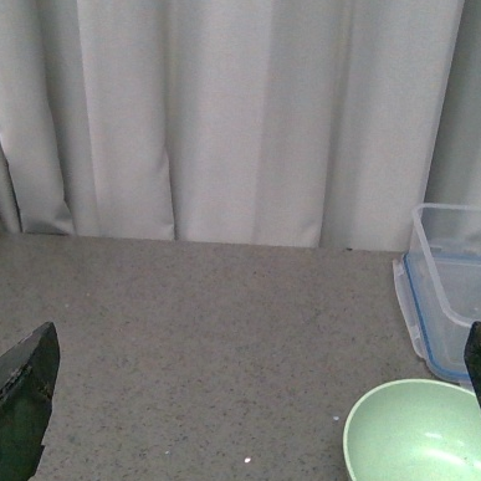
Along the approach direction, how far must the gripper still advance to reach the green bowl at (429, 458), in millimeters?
roughly 161 mm
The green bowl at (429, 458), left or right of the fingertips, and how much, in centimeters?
right 15.8 cm
